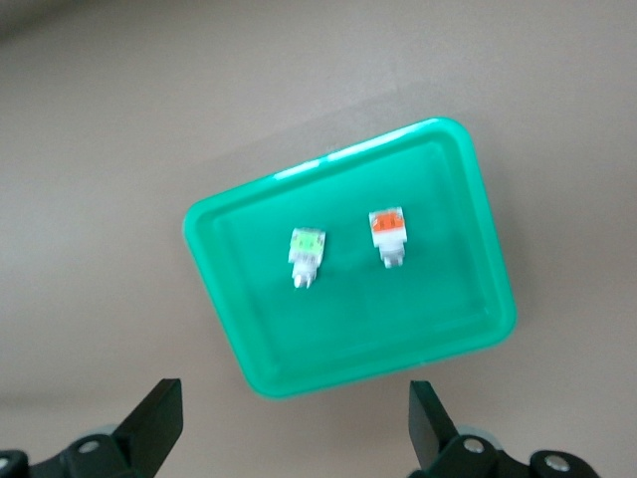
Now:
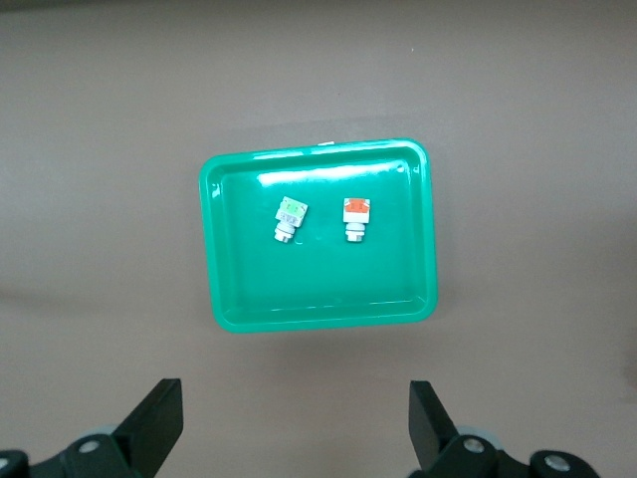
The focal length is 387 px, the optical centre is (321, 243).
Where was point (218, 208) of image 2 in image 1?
[218, 261]
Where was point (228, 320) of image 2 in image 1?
[267, 385]
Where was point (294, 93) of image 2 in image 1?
[270, 93]
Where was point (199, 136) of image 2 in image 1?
[172, 179]
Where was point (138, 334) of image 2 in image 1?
hidden
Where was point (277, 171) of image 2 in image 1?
[277, 198]
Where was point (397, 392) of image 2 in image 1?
[486, 421]
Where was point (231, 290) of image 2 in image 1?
[261, 348]
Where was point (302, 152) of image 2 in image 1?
[302, 170]
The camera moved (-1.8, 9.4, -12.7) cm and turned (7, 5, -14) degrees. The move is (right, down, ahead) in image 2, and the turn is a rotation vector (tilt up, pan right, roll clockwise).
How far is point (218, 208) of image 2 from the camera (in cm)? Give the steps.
In image 1: (218, 261)
Lens distortion: small
Without the rotation = (218, 261) rotated by (-7, -5, 14) degrees = (173, 279)
Disparity in y = 279 − 208 = 71 px
Pixels from centre = 279 − 243 = 36 px
Depth = (focal length × move down − pixels from centre × move ahead) ÷ disparity = (387 × 9.4 − 36 × (-12.7)) ÷ 71 = (3637.8 − (-457.2)) ÷ 71 = 4095 ÷ 71 = 57.7 cm
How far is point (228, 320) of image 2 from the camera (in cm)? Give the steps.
In image 1: (267, 385)
Lens distortion: small
Without the rotation = (267, 385) rotated by (-7, -5, 14) degrees = (187, 421)
Disparity in y = 421 − 320 = 101 px
Pixels from centre = 421 − 243 = 178 px
Depth = (focal length × move down − pixels from centre × move ahead) ÷ disparity = (387 × 9.4 − 178 × (-12.7)) ÷ 101 = (3637.8 − (-2260.6)) ÷ 101 = 5898.4 ÷ 101 = 58.4 cm
